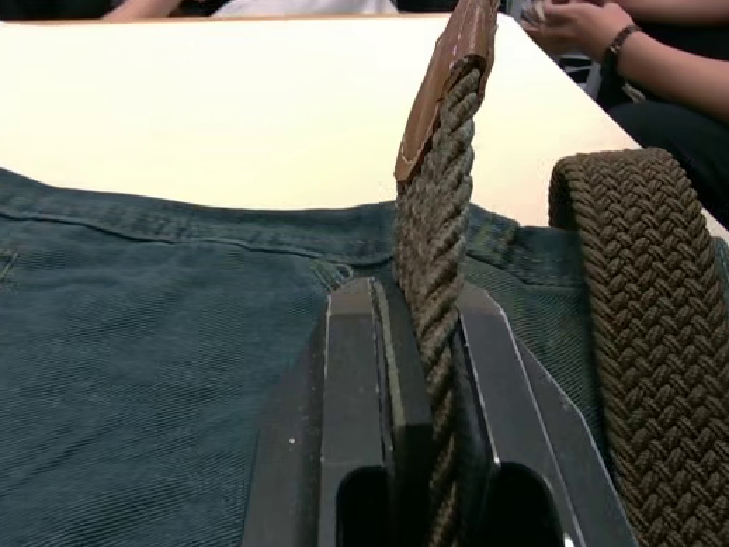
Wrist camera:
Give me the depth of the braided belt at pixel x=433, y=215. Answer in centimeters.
7.5

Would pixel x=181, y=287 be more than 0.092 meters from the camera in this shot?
yes

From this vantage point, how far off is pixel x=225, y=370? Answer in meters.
0.160

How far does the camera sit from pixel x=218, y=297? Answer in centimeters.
18.2

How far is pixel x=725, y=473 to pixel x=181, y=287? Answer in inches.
6.2

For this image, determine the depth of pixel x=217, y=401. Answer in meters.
0.151

